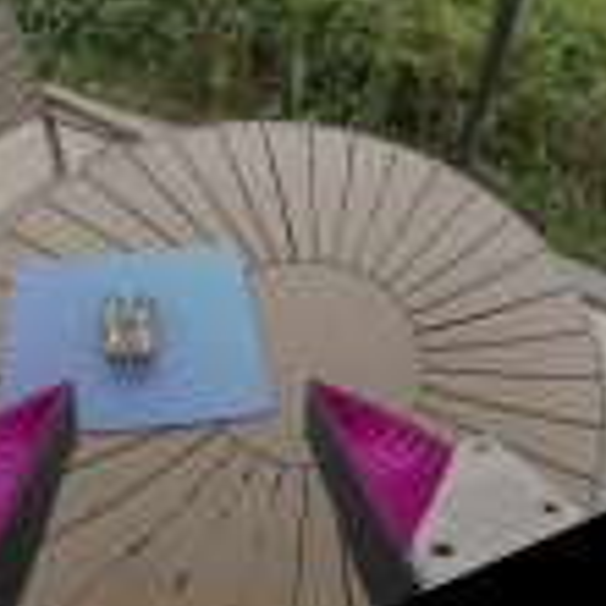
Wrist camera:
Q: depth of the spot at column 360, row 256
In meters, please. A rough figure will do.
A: 0.59 m
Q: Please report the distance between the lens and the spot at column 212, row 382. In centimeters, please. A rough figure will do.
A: 46 cm
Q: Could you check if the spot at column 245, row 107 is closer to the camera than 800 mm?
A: No
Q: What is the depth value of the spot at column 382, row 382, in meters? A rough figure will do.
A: 0.50 m
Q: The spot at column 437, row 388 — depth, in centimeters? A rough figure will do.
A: 50 cm
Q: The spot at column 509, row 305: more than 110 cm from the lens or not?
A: No
